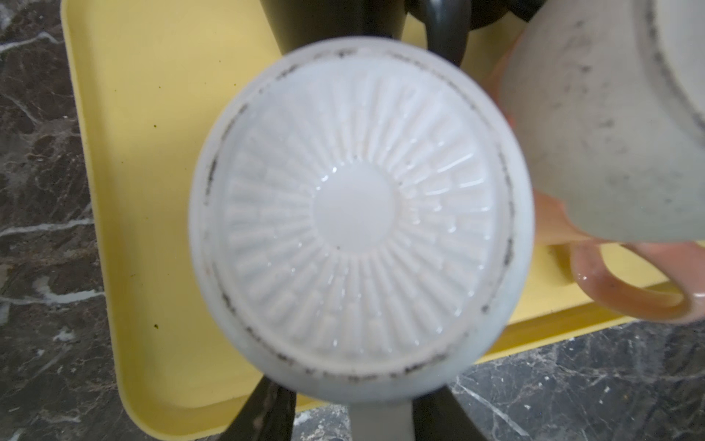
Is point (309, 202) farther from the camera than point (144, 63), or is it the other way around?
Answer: Point (144, 63)
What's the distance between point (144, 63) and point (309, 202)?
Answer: 0.173 metres
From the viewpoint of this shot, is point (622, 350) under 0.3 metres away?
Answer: Yep
